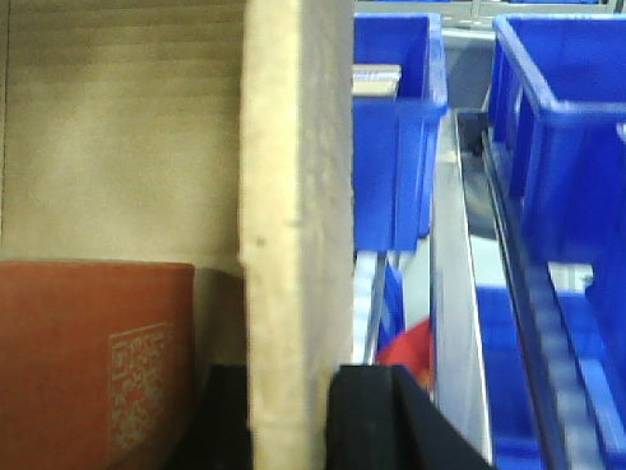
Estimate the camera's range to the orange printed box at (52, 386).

Around 13.3cm

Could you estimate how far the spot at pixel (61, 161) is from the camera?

Around 28.4cm

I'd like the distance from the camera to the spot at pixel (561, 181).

Around 62.1cm

